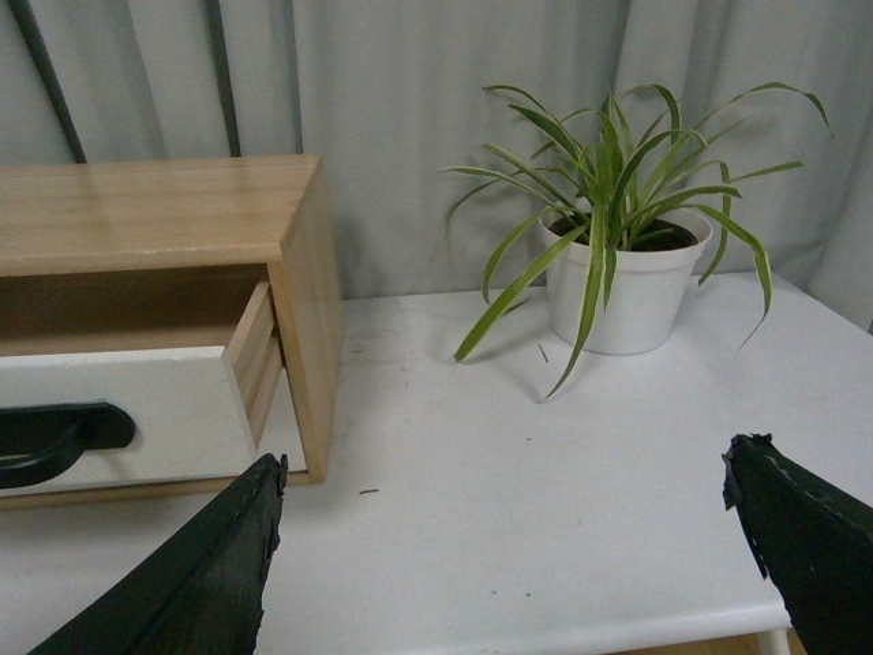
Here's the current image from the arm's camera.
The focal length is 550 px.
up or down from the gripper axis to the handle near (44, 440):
Down
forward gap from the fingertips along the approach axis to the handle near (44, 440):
12.0 cm
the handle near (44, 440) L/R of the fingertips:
Left
